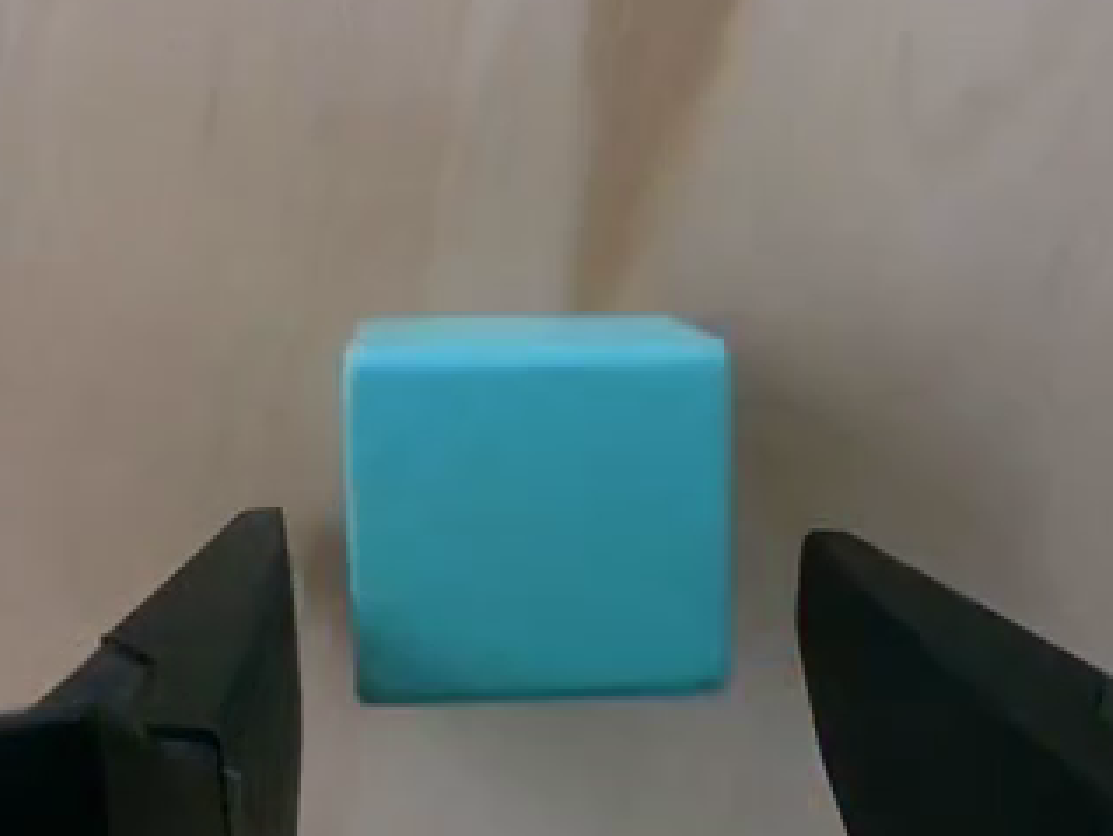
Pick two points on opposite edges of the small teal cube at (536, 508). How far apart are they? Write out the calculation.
Physical span: about 3.0 cm
Edge pixels: (349, 511), (731, 505)
Span in pixels = sqrt((731 - 349)^2 + (511 - 505)^2) = 382 px
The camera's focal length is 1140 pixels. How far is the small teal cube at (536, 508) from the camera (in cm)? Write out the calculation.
Depth = focal length * physical span / span in pixels = 1140 * 3.0 / 382 = 9.0 cm
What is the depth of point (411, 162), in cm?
11.3
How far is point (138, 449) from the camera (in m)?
0.114
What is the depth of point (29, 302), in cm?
11.1
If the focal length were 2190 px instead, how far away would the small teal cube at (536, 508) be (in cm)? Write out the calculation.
Depth = focal length * physical span / span in pixels = 2190 * 3.0 / 382 = 17.2 cm
